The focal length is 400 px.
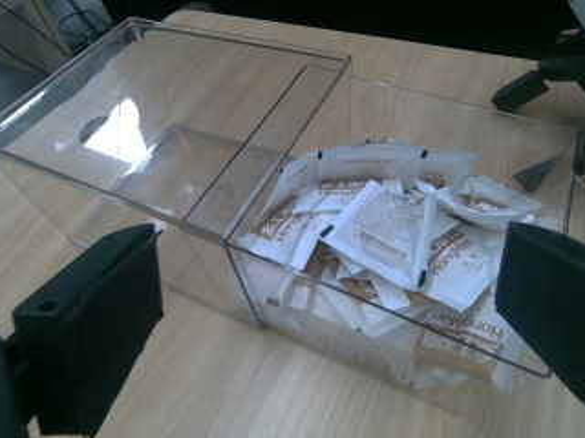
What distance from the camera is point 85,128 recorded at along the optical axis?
30.9 centimetres

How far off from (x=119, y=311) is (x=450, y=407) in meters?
0.22

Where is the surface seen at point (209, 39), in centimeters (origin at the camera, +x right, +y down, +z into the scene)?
(-6.1, -13.2, 28.9)

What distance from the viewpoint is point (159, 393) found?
0.25 meters

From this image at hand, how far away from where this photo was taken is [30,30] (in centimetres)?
137.0

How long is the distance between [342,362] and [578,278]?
192 mm

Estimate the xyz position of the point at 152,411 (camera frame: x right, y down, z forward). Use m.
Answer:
(-0.085, 0.118, 0.239)

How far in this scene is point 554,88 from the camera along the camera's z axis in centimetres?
37.7

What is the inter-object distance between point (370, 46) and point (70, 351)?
18.24 inches

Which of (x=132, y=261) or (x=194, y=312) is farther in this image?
(x=194, y=312)

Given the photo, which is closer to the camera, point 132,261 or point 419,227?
point 132,261

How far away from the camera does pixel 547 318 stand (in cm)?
8.3

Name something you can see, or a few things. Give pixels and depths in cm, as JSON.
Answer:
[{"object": "sachets", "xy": [382, 227], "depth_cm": 21.8}, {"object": "box wall", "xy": [172, 117], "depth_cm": 39.7}]

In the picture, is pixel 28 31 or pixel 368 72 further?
pixel 28 31

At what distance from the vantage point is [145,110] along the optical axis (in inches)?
14.27

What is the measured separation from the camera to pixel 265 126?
0.23 metres

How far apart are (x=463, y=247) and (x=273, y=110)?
133mm

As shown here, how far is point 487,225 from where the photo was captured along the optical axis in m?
0.22
